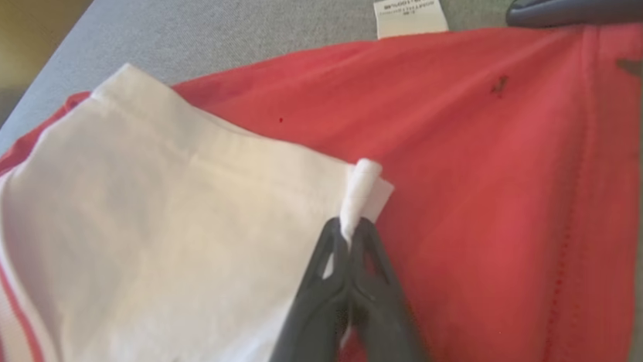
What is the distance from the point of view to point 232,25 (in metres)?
0.212

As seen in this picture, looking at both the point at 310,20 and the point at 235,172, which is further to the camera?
the point at 310,20

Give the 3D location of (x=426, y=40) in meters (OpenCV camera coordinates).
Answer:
(0.041, -0.054, 0.145)

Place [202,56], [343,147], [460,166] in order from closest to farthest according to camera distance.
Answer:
1. [460,166]
2. [343,147]
3. [202,56]

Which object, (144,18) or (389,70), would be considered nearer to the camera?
(389,70)

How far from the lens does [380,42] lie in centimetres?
15.2

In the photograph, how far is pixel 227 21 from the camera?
21.6 cm

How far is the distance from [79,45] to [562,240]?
34.1 centimetres

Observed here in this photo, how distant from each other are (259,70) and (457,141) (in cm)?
9.6

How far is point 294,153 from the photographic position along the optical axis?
0.434ft

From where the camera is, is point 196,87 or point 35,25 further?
point 35,25

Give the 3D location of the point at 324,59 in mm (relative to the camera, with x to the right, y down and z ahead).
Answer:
(2, -52, 164)

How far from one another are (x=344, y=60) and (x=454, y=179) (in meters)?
0.074

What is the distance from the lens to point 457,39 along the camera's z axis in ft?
0.460

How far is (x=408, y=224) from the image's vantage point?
10.8 cm

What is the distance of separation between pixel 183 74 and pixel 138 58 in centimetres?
5.4

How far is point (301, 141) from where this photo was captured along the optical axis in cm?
14.1

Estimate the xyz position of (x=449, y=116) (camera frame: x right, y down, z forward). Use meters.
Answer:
(0.042, -0.021, 0.123)

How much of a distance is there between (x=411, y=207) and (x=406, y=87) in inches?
2.05

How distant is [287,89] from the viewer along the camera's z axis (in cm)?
15.9

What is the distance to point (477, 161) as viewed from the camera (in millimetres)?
112

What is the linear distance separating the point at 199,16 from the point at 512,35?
180 mm

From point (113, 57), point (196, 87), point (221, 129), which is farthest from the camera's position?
point (113, 57)
